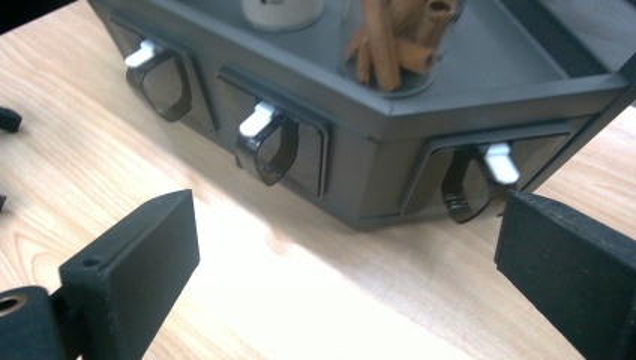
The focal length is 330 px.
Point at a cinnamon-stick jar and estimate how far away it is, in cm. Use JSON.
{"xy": [398, 41], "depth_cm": 15.9}
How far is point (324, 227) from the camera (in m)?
0.251
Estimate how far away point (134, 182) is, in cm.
27.5
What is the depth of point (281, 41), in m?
0.201
